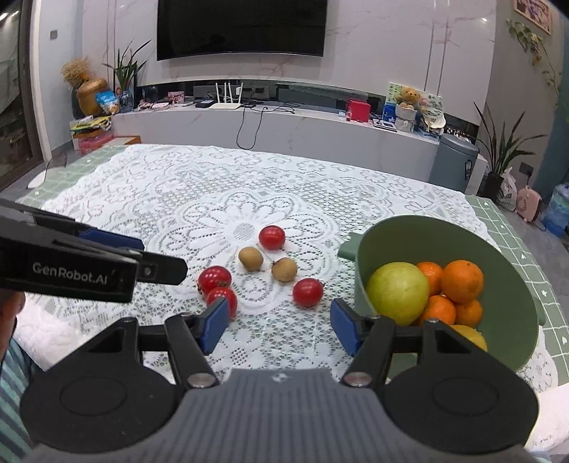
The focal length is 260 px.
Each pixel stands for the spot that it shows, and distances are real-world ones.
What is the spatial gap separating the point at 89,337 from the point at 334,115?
173.0cm

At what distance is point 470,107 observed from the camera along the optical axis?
1.34 metres

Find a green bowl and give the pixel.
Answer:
[512, 321]

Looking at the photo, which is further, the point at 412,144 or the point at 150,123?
the point at 150,123

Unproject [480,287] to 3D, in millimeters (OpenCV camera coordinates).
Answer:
(195, 47, 203)

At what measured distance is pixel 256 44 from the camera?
1.38 meters

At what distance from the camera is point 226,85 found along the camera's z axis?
1.61m

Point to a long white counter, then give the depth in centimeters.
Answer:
(285, 128), 153.9 centimeters

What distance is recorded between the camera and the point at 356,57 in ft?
4.52

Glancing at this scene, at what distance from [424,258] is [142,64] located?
2.35 meters

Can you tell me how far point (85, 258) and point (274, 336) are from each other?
0.19m

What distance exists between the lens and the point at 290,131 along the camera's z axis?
1.54 m

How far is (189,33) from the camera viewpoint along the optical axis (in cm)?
136.5

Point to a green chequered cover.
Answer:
[533, 271]

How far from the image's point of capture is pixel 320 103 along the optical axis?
1.67m

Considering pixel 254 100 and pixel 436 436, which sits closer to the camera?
pixel 436 436

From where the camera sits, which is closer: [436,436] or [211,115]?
[436,436]

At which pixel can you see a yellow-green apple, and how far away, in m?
[397, 293], 0.214 m

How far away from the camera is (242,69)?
157.1 centimetres

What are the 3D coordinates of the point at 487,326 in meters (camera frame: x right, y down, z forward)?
(0.226, 0.095, 0.214)

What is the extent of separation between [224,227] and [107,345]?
0.991ft
